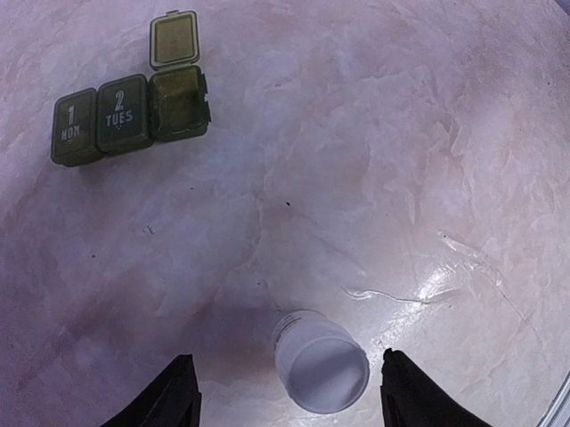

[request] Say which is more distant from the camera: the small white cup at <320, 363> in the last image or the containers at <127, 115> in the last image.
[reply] containers
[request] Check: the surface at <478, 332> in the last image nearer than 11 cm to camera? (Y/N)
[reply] N.
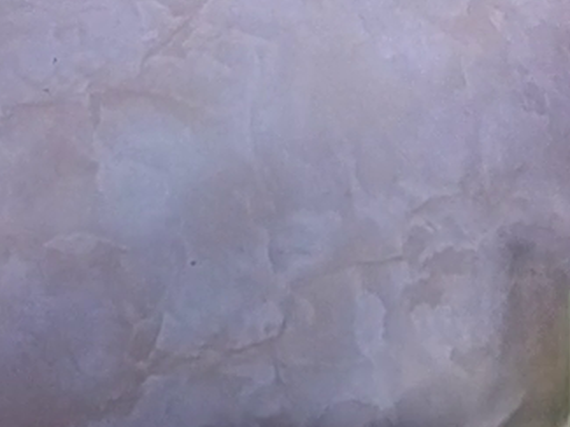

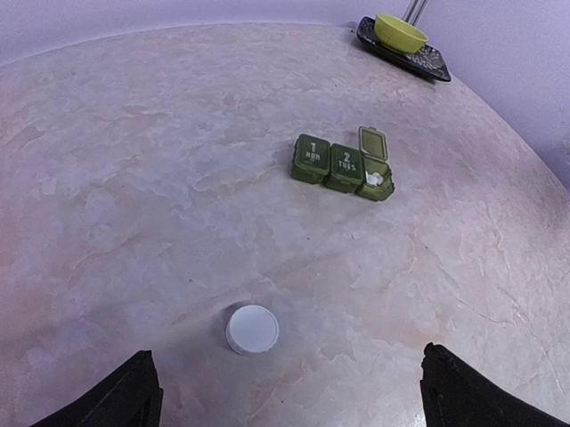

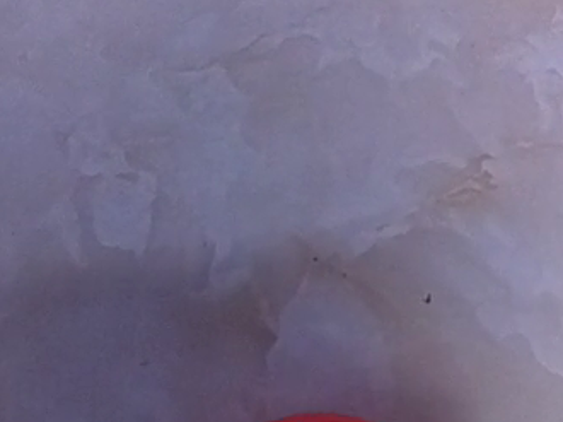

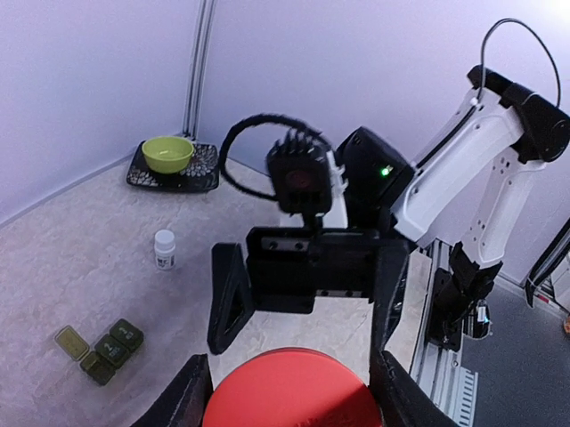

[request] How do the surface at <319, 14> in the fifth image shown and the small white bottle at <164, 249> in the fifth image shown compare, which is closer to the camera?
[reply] small white bottle at <164, 249> in the fifth image shown
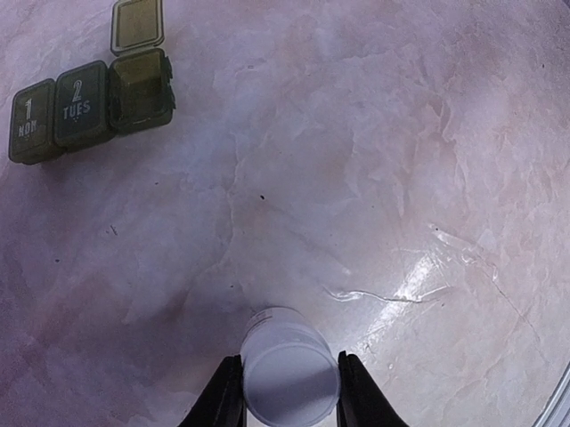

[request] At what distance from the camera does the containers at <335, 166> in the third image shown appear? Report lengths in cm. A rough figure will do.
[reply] 25
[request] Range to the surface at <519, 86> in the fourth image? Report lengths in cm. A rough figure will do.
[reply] 13
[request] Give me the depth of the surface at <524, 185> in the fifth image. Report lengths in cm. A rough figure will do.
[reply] 34
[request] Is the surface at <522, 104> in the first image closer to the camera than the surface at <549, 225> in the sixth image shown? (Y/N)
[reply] N.
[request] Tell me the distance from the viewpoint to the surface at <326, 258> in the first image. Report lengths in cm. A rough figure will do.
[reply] 16
